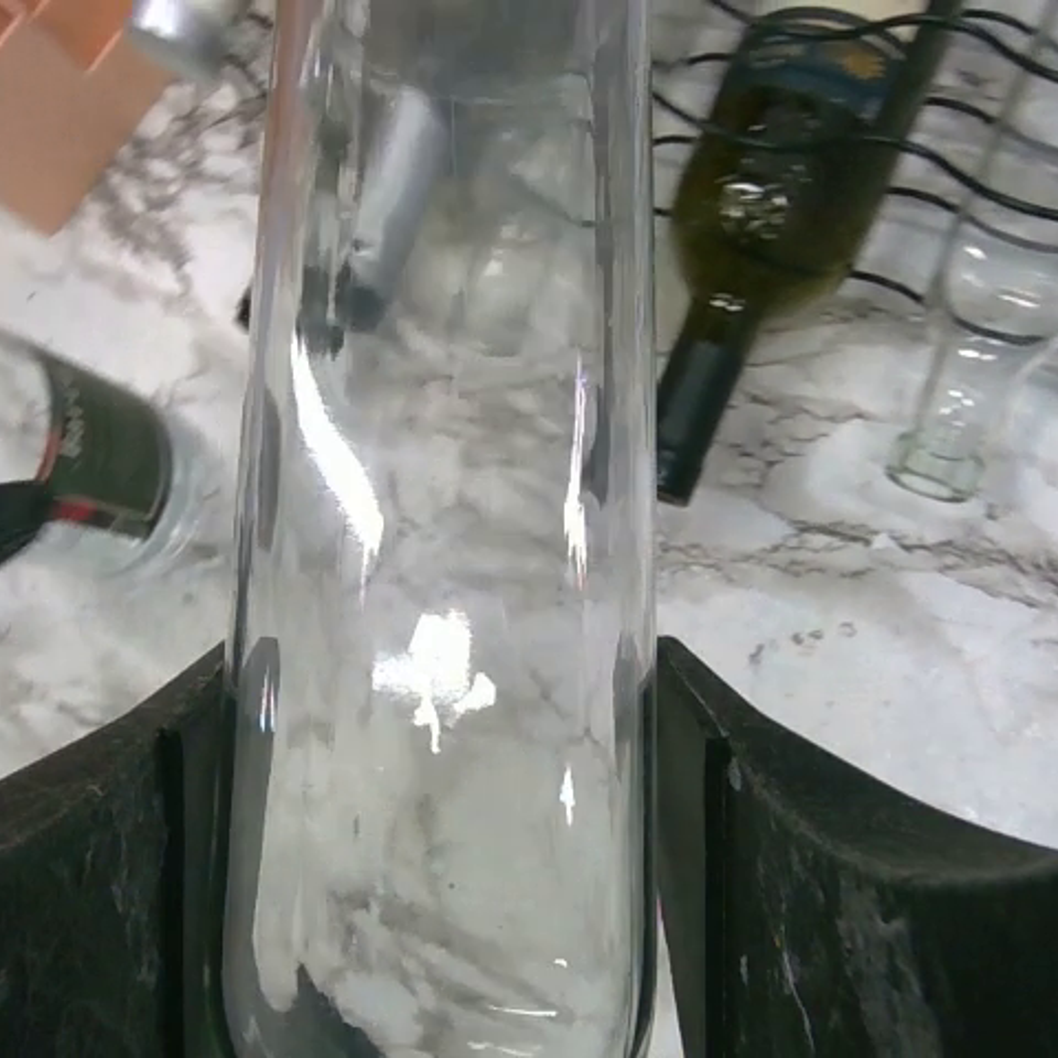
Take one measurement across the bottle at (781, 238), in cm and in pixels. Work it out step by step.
True span ≈ 6.7 cm
Edge pixels: (678, 196), (849, 267)
Apparent span = √((849 - 678)² + (267 - 196)²) = 185 px
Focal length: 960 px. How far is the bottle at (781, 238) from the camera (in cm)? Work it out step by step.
Depth = focal length × true span / apparent span = 960 × 6.7 / 185 = 34.8 cm
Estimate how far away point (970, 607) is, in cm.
36.2
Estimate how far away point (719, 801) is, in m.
0.088
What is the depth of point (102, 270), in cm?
51.6
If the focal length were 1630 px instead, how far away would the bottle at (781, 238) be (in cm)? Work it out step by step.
Depth = focal length × true span / apparent span = 1630 × 6.7 / 185 = 59.0 cm
